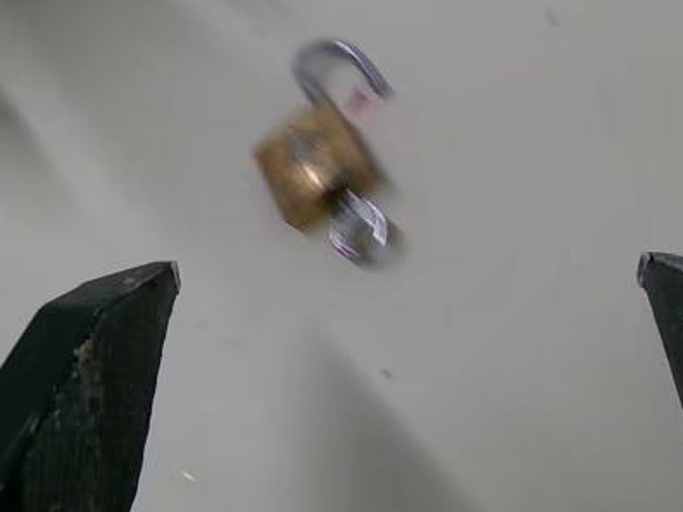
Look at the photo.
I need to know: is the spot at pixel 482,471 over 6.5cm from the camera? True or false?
True.

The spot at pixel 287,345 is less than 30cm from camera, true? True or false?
True.

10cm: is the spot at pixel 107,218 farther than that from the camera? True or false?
True.

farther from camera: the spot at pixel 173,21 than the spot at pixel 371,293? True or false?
True.

